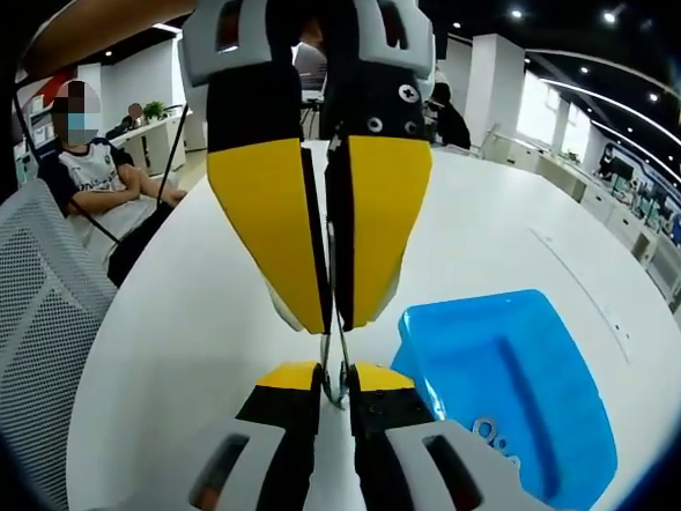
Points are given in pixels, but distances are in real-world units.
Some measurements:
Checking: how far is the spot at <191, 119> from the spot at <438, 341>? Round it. 431 centimeters
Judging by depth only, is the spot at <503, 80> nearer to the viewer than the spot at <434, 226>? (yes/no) no
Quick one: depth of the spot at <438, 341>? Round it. 14 centimeters
